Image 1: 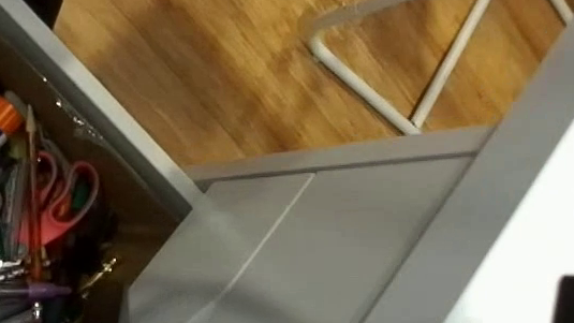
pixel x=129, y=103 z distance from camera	0.960 m
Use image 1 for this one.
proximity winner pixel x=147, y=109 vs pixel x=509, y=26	Pixel x=147, y=109
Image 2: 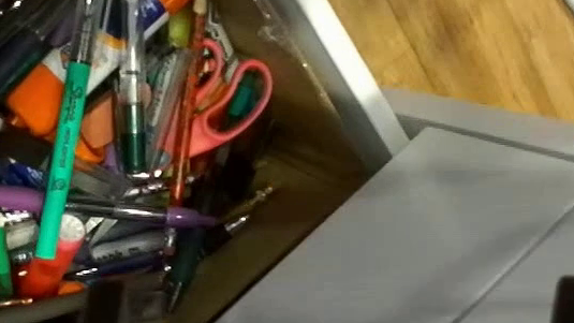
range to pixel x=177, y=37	0.398 m
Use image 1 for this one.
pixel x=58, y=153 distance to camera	0.519 m
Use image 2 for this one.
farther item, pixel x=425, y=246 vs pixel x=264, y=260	Pixel x=264, y=260
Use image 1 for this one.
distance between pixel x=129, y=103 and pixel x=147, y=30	0.096 m
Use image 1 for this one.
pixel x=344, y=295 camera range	0.295 m
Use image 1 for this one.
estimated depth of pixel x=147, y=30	0.982 m
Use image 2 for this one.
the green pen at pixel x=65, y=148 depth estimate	0.349 m
